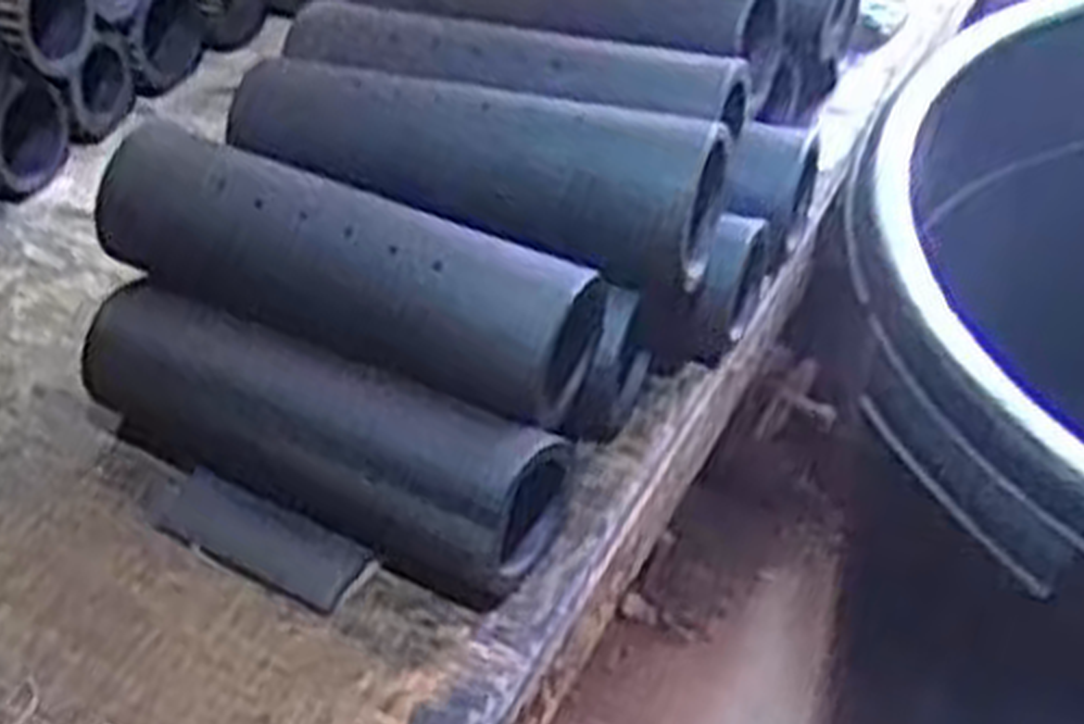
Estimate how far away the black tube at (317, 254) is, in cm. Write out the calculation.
Edges: (99, 186), (588, 359)
Real size ≈ 17.9 cm
Size in the image = √((588 - 99)² + (359 - 186)²) = 519 px
Focal length ≈ 1560 px
Depth = focal length × real size / size in the image = 1560 × 17.9 / 519 = 53.8 cm
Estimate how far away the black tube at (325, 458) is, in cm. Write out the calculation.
Edges: (81, 357), (553, 530)
Real size ≈ 17.6 cm
Size in the image = √((553 - 81)² + (530 - 357)²) = 503 px
Depth = focal length × real size / size in the image = 1560 × 17.6 / 503 = 54.6 cm
